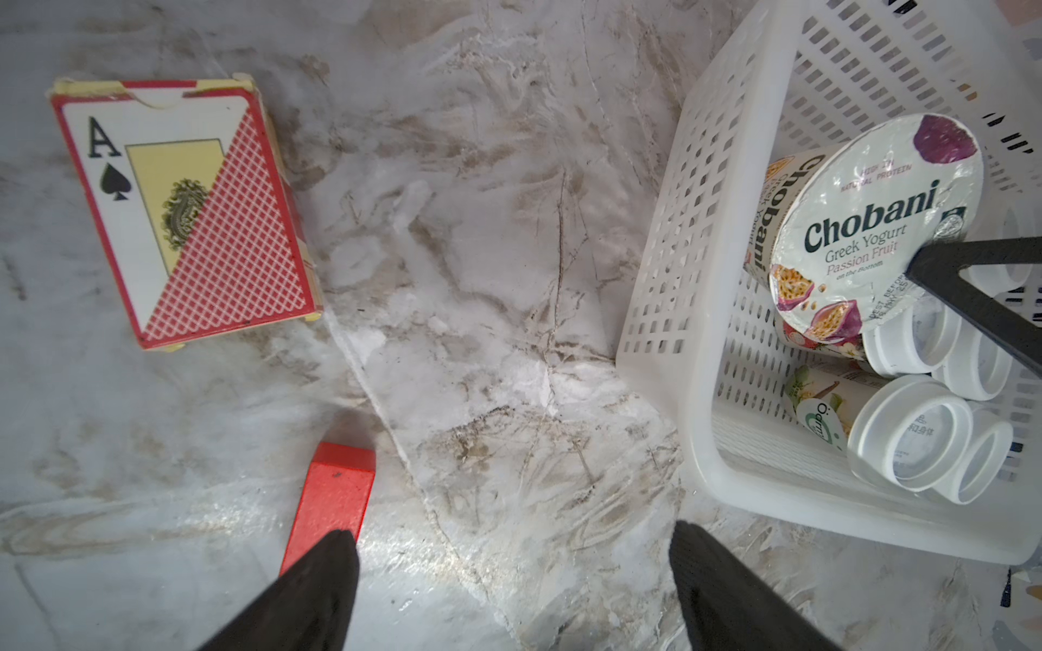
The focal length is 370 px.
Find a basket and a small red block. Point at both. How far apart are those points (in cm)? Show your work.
Basket: at (665, 314), depth ~ 17.5 cm
Small red block: at (338, 490), depth ~ 16.1 cm
Gap in the image plane ~ 16.7 cm
Depth gap = 17.5 - 16.1 = 1.4 cm
Straight-line distance = sqrt(gap in the image plane**2 + depth gap**2) = sqrt(16.7**2 + 1.4**2) = 16.8 cm
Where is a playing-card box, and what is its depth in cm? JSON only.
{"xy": [187, 214], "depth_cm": 14.5}
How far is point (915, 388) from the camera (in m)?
0.213
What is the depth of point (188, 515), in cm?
16.6
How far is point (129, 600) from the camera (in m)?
0.160
